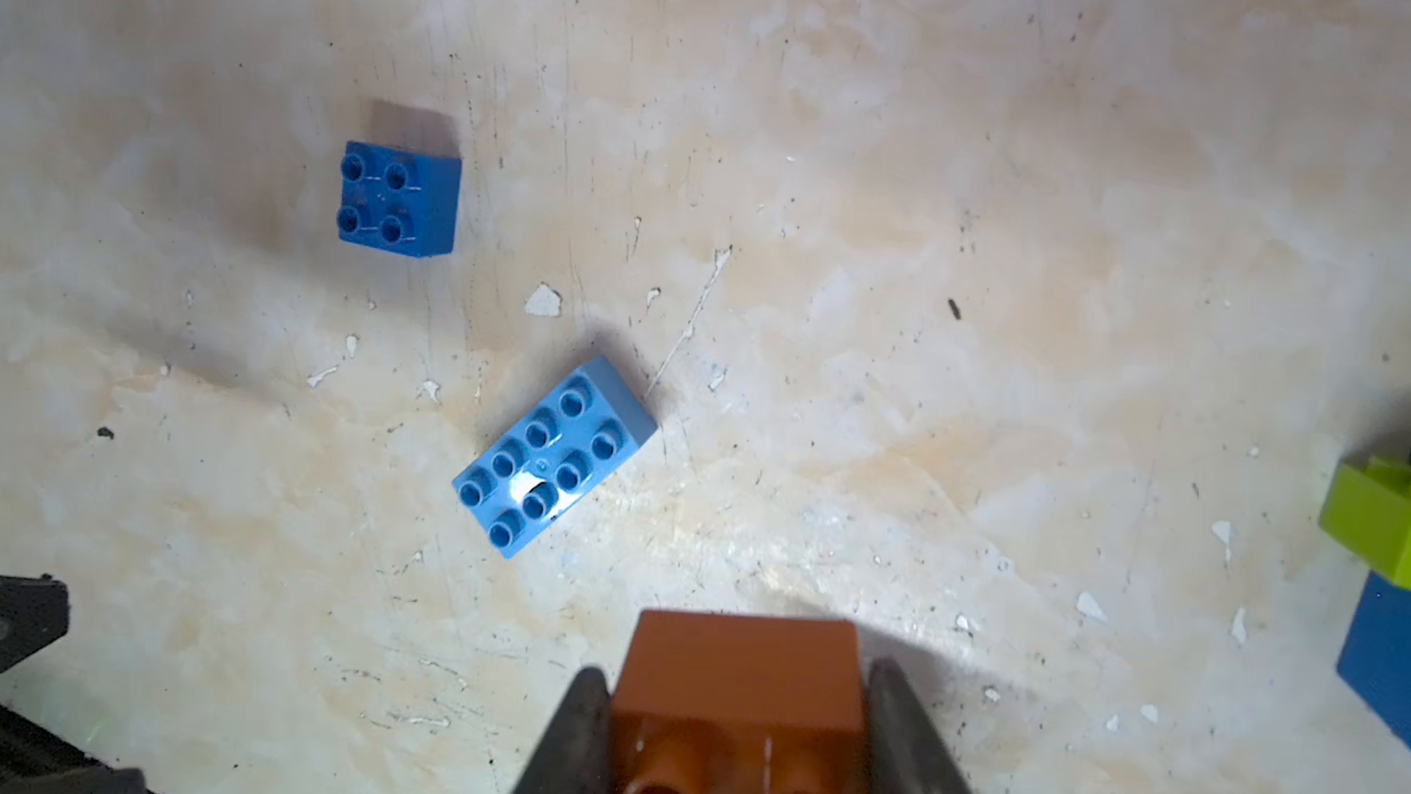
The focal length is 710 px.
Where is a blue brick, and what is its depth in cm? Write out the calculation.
Pixel: (587, 426)
Edge pixels: (521, 419), (585, 494)
Span in pixels = sqrt((585 - 521)^2 + (494 - 419)^2) = 99 px
Physical span ≈ 3.0 cm
Distance = focal length * physical span / span in pixels = 710 * 3.0 / 99 = 21.5 cm
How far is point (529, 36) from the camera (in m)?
0.24
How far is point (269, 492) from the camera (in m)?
0.28
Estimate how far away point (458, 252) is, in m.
0.25
